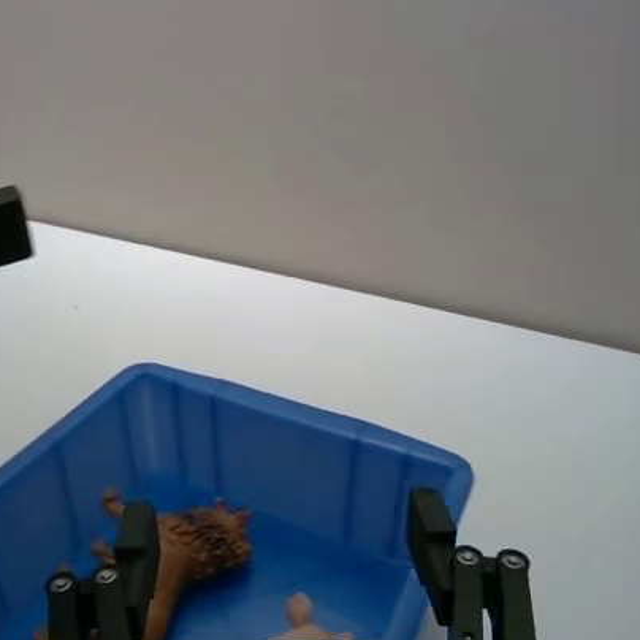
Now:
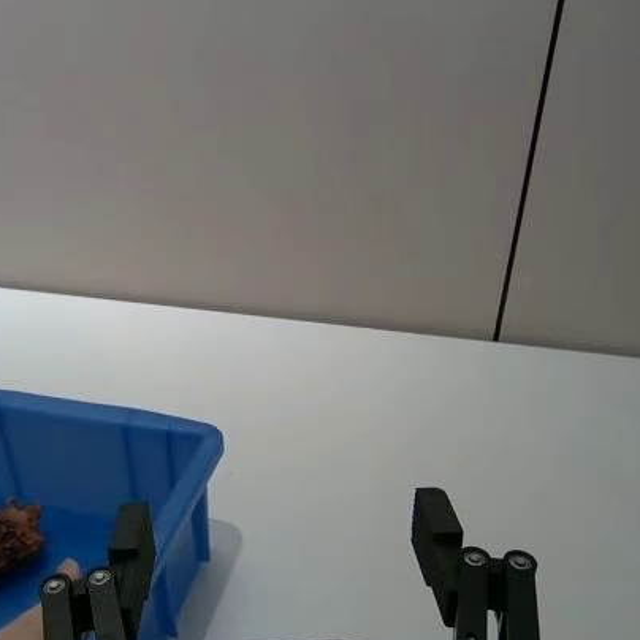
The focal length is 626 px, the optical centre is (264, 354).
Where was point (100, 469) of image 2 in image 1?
[316, 481]
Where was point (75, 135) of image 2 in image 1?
[288, 99]
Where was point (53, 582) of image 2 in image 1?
on the gripper
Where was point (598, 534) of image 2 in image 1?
out of view
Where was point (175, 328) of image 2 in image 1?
[369, 317]
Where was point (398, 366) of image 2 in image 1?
[632, 396]
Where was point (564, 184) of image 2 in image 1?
out of view
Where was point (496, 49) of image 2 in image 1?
out of view
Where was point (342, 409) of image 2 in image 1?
[569, 440]
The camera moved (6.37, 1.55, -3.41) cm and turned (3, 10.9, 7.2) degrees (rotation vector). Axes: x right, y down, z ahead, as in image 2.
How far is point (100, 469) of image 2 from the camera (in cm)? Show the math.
In image 1: (316, 481)
Lens distortion: small
With the camera's turn undone = (316, 481) rotated by (-3, -10.9, -7.2) degrees = (215, 515)
Shift in x = 215 - 100 = 115 px
Pixels from centre = 215 - 264 = -49 px
Depth = (focal length · move right - pixels from centre · move ahead) / shift = (626 · 6.37 - (-49) · (-3.41)) / 115 = (3987.62 - 167.09) / 115 = 3820.53 / 115 = 33.2 cm
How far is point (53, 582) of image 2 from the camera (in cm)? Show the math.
In image 1: it moves with the camera, so can't triangulate
Depth by eye ≈ 13.9 cm
